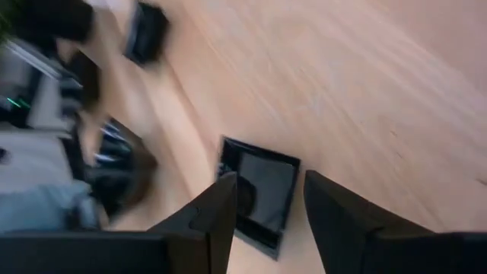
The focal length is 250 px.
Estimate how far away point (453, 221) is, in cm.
10.5
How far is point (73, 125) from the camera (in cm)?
40.7
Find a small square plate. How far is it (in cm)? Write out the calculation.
Position in the image: (262, 194)
Edges: (240, 237), (262, 148)
Apparent size = sqrt((262 - 240)^2 + (237 - 148)^2) = 92 px
Real size: about 6.1 cm
Depth = focal length * real size / apparent size = 250 * 6.1 / 92 = 16.6 cm
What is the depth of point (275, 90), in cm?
16.6
